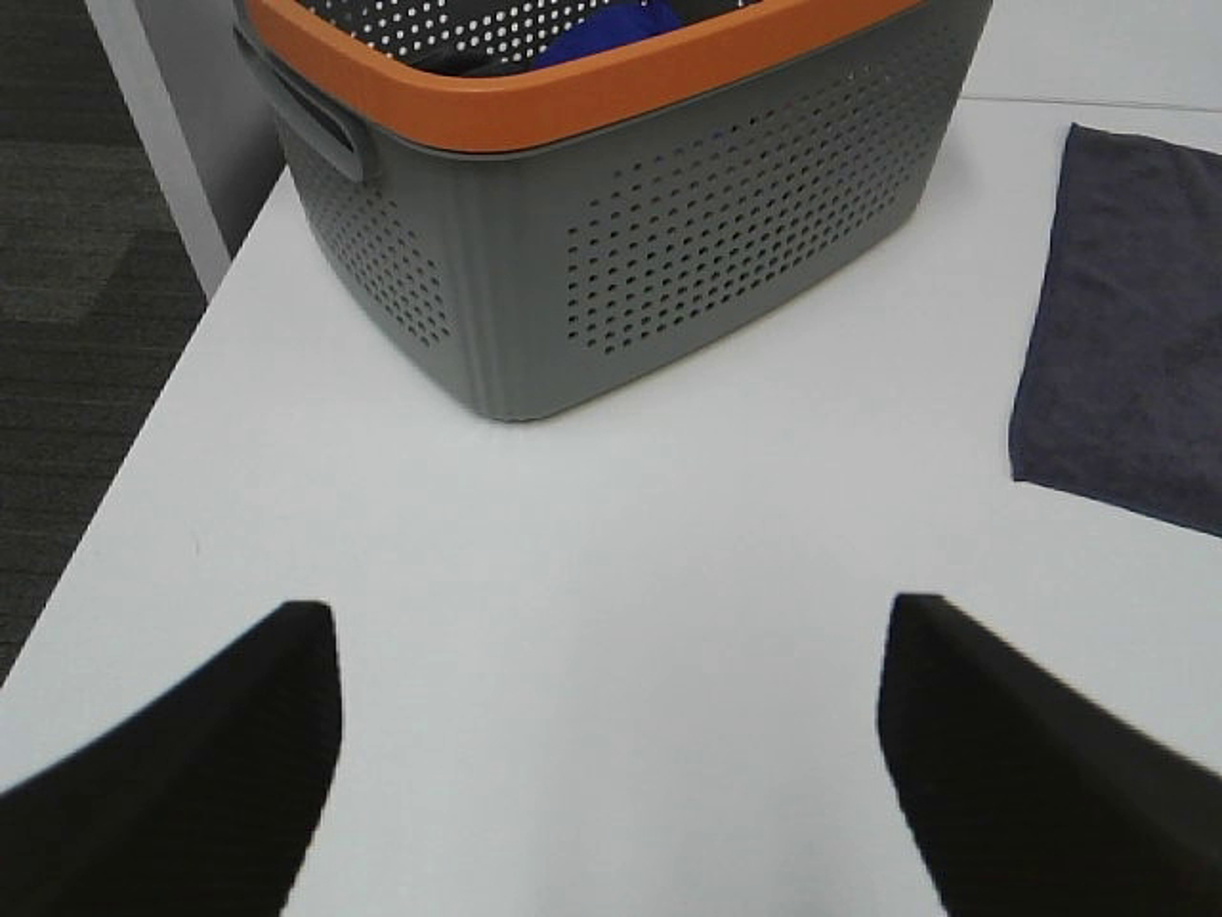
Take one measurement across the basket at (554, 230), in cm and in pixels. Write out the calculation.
True size ~ 34.8 cm
Opposite edges: (306, 210), (909, 210)
Size in pixels = 909 - 306 = 603 px
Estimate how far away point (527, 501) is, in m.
0.45
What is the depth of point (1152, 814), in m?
0.07
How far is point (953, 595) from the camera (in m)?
0.41
